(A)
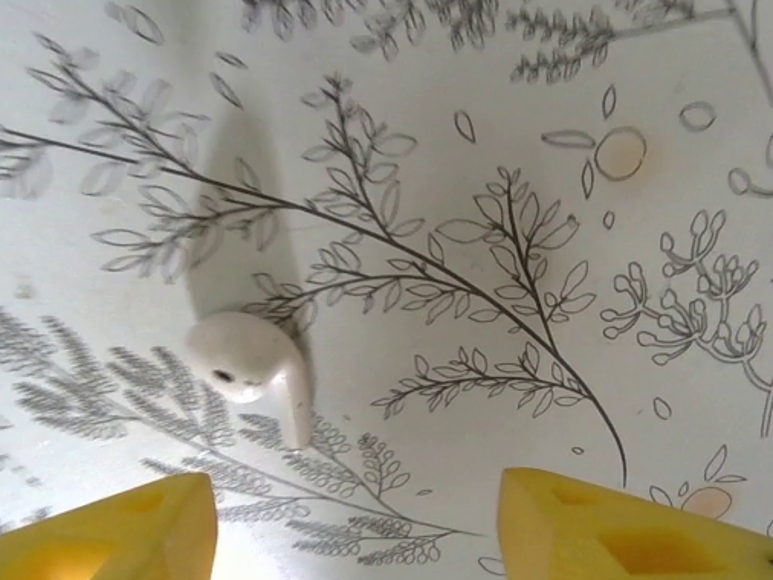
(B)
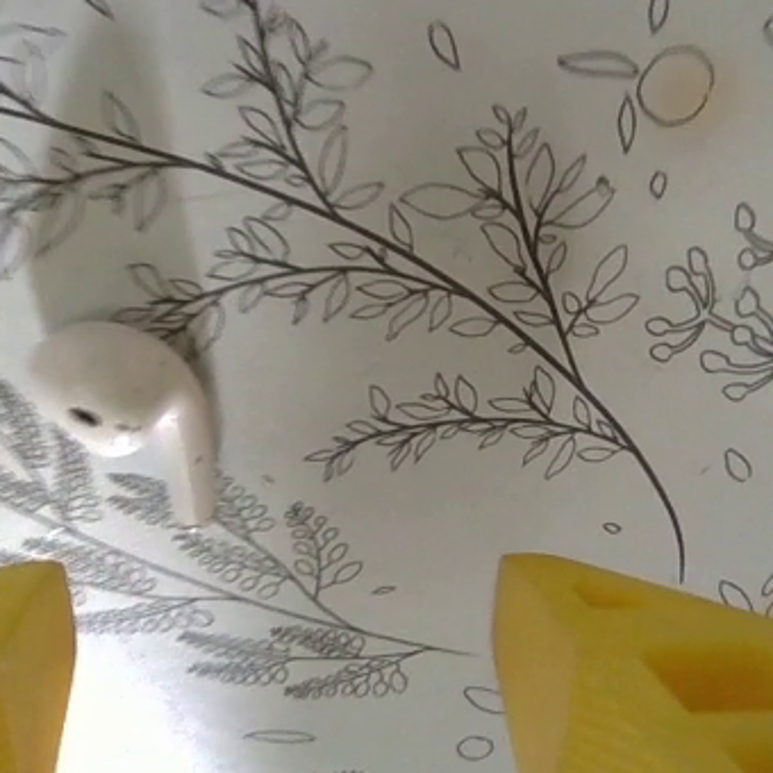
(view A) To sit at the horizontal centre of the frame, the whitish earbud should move right.
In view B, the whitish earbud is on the left.
